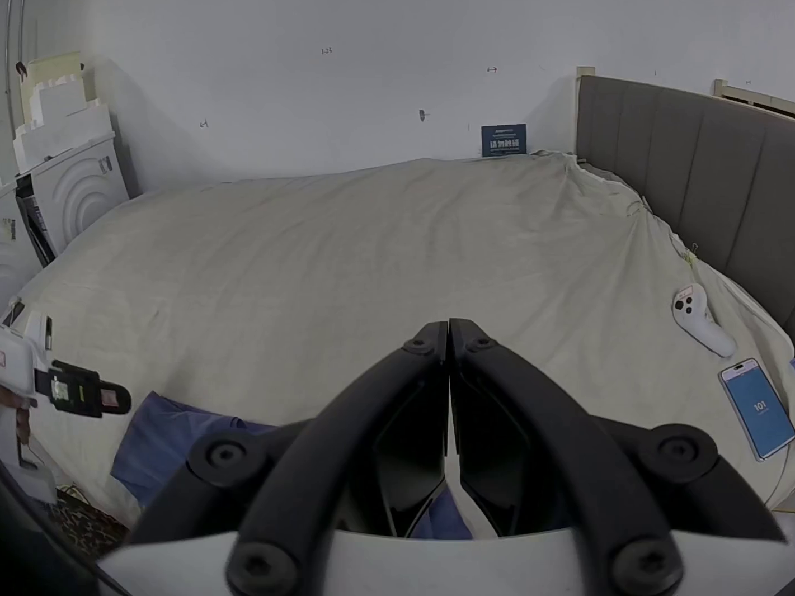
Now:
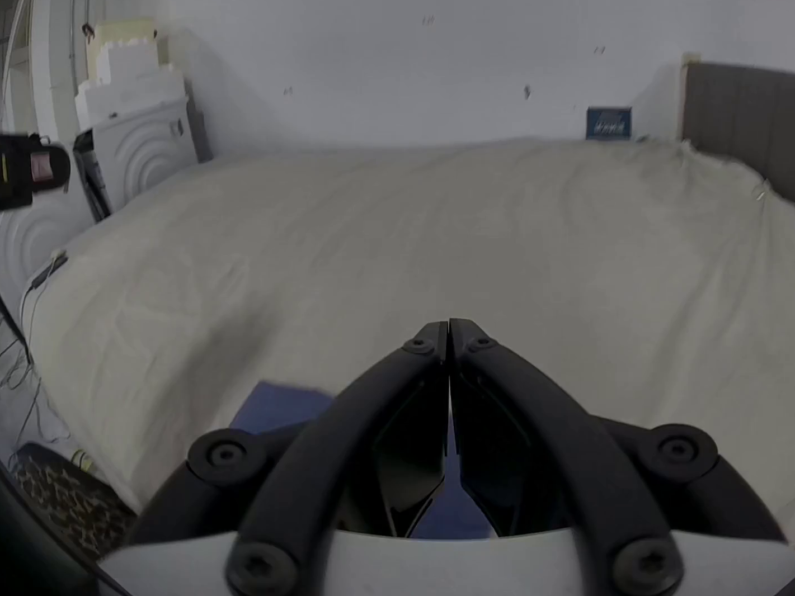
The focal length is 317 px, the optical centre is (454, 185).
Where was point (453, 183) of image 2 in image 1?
[342, 215]
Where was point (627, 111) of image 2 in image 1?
[521, 128]
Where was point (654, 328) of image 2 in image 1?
hidden
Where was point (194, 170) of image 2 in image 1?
[124, 207]
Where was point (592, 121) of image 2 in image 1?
[487, 139]
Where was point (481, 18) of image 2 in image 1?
[377, 47]
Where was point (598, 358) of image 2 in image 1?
hidden
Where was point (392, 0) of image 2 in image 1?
[294, 33]
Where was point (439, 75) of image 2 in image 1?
[339, 104]
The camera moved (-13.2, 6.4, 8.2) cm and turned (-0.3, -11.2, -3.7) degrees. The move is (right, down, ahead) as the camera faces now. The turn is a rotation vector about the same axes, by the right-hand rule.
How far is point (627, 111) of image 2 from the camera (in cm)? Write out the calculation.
In image 1: (521, 128)
Lens distortion: too large to triangulate
Depth by eye: about 105.1 cm
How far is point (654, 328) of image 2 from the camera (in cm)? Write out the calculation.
In image 1: hidden, so can't triangulate
Depth by eye: about 29.1 cm
